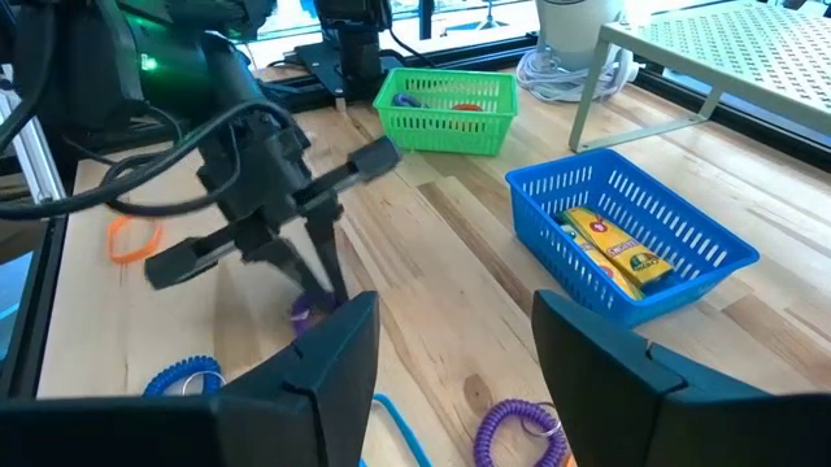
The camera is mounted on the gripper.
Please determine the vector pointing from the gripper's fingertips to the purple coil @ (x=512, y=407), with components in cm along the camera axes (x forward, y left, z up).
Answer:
(14.2, -4.2, -8.6)
